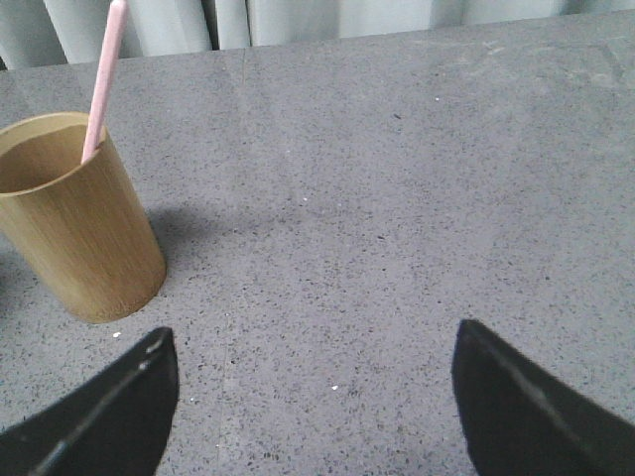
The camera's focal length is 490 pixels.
How far back from the lens is the chopstick near 102,74? Reply in plain English.
The chopstick near 102,74 sits 255mm from the camera.

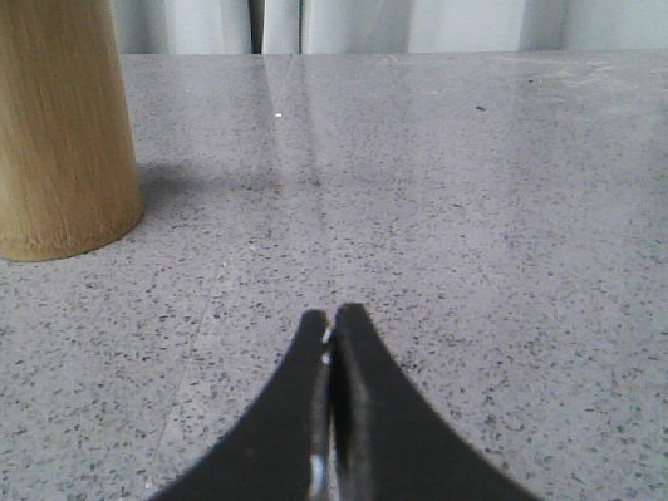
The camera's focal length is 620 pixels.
How far back from the lens is the holder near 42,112? Reply in plain English.
The holder sits 269mm from the camera.

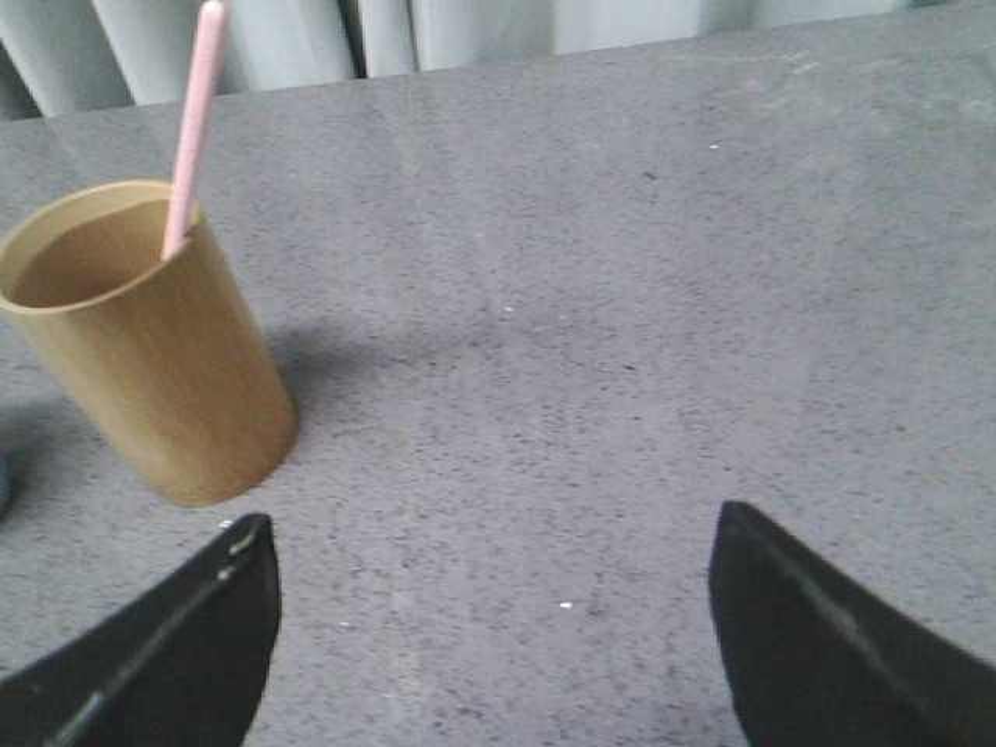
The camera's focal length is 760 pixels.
How far back from the lens is the chopstick near 195,126? Reply in plain English.
The chopstick near 195,126 sits 258mm from the camera.

